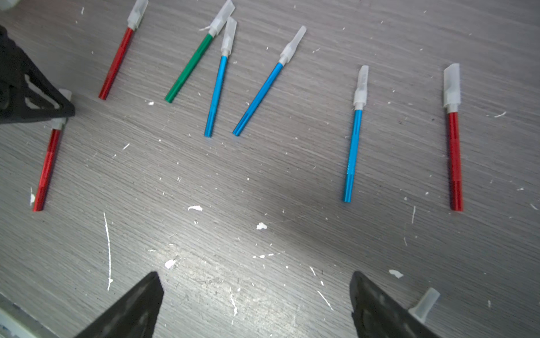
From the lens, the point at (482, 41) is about 9 inches away.
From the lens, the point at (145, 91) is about 9 inches away.
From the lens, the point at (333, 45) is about 9 inches away.
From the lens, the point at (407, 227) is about 8 inches away.
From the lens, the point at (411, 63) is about 9 inches away.
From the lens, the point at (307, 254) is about 8 inches away.
